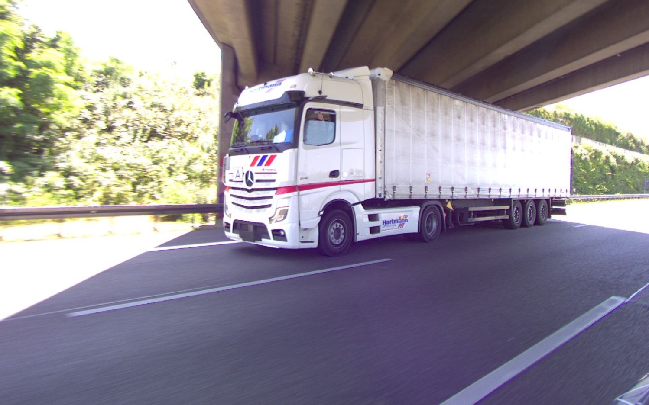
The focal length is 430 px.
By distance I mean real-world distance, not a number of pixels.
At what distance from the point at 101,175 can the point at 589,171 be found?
182 feet

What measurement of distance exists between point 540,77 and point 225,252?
1280cm

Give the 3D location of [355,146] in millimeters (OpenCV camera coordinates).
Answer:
(639, -1168, 9286)

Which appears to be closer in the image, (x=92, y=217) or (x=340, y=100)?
(x=340, y=100)

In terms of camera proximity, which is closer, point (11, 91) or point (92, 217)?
point (92, 217)

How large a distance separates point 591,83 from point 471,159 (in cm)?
663

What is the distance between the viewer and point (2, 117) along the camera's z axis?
46.5ft

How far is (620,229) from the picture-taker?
51.4 ft

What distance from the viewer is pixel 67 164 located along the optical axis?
14.5 meters

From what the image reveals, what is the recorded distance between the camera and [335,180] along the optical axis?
8.94 m

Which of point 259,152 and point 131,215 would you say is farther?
point 131,215

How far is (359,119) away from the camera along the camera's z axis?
9371 millimetres

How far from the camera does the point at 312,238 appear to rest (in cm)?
848

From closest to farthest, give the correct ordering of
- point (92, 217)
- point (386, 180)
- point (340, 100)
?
1. point (340, 100)
2. point (386, 180)
3. point (92, 217)

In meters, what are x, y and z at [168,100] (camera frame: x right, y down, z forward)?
(-8.31, -5.26, 22.13)

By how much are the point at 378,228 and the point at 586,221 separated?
1276 centimetres

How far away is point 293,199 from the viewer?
8546 millimetres

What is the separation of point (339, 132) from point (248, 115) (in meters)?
2.29

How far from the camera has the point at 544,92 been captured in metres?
18.9

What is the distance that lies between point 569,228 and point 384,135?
926cm

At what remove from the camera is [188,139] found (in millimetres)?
21444

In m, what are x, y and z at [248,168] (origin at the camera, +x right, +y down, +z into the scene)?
(-1.74, -0.75, 9.56)

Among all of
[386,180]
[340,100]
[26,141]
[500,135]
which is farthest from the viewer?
[26,141]
